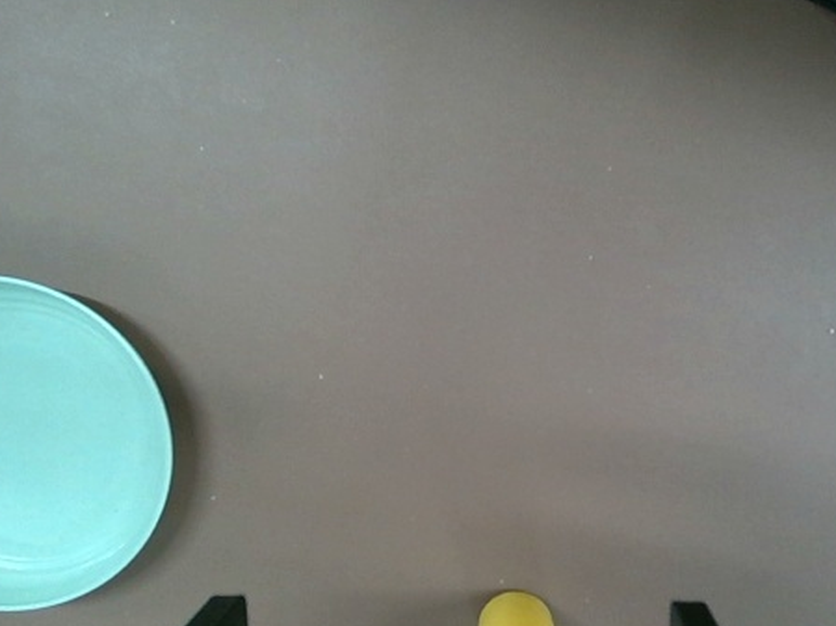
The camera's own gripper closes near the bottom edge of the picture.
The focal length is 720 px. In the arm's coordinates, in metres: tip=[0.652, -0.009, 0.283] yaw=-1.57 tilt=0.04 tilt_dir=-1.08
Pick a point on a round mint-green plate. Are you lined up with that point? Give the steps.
Round mint-green plate: at (43, 439)
Going straight down, the gripper lands at: (473, 406)
Gap right in the picture ≈ -0.261 m
Gap up in the picture ≈ -0.013 m
Picture right, in the arm's axes = (cos(yaw), sin(yaw)) = (cos(-1.57), sin(-1.57)) = (0.001, -1.000)
Picture up, in the arm's axes = (-sin(yaw), cos(yaw)) = (1.000, 0.001)
Move = gap right × picture right + gap up × picture up = -0.261 × (0.001, -1.000) + (-0.013) × (1.000, 0.001) = (-0.013, 0.261) m
New position = tip + move = (0.652, -0.009) + (-0.013, 0.261) = (0.639, 0.252) m
Length of the move = √((-0.013)² + 0.261²) = 0.261 m
Lined up (within 0.02 m)? 0.261 ≥ 0.02, so no
